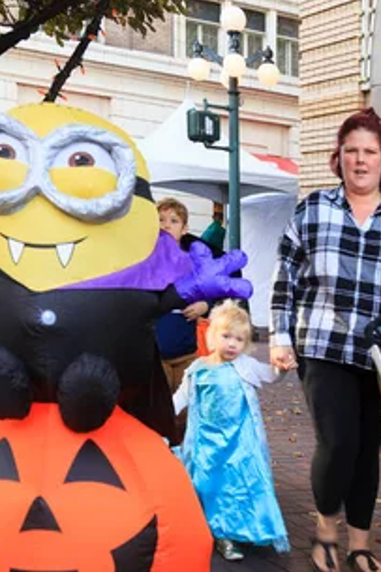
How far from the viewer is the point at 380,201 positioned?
14.6 feet

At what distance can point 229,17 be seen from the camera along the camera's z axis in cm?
1378

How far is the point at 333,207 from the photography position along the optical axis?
4.43 m

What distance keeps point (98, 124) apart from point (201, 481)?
222 centimetres

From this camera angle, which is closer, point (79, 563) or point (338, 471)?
point (79, 563)

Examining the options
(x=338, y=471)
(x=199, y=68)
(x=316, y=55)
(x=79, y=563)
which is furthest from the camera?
(x=199, y=68)

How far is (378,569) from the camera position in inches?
179

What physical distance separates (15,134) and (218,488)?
237 centimetres

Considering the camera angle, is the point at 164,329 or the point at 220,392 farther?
the point at 164,329

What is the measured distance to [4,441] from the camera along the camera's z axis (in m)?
3.17

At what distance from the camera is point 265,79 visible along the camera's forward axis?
583 inches

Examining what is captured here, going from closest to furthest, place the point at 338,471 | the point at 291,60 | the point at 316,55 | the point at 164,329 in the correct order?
1. the point at 338,471
2. the point at 164,329
3. the point at 316,55
4. the point at 291,60

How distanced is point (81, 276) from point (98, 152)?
0.45 m

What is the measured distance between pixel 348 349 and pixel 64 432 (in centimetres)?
163

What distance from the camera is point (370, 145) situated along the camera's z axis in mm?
4315

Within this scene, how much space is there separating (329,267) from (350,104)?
7.64m

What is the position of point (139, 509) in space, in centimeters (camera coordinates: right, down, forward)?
(-17, 73, 306)

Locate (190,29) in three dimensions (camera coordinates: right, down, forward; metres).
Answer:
(0.00, -7.80, 29.59)

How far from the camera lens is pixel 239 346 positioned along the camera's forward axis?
4.96m

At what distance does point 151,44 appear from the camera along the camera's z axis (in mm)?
28599

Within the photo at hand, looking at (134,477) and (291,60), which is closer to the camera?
(134,477)

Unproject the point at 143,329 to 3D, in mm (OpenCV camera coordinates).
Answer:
(-162, 150, 3277)

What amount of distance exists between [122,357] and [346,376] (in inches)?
59.0
